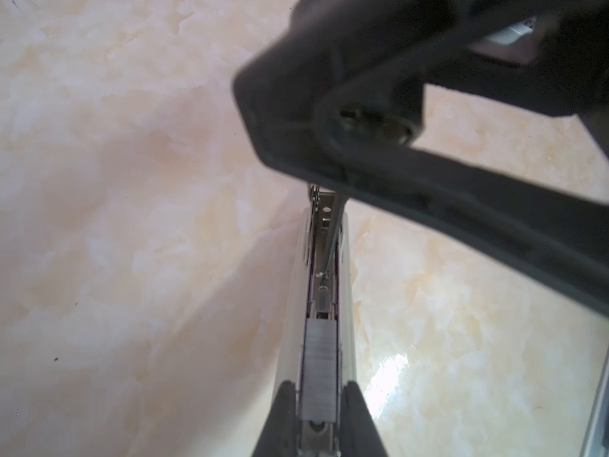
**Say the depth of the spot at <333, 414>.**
7 cm

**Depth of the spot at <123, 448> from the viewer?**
15 cm

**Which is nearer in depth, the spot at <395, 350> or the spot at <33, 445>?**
the spot at <33, 445>

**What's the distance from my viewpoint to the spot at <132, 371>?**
16 cm

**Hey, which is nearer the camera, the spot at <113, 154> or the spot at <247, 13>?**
the spot at <113, 154>

